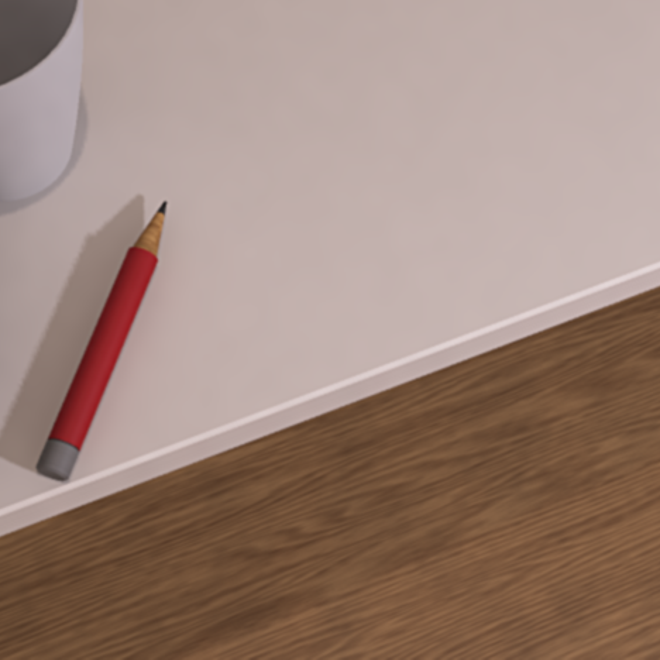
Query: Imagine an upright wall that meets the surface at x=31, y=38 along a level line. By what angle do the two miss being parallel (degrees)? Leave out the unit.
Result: 11
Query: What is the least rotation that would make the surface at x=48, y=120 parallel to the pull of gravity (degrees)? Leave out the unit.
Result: 10
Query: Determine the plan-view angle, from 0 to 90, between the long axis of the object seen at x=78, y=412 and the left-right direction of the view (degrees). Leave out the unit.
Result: 73
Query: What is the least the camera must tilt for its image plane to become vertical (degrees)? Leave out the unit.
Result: 66
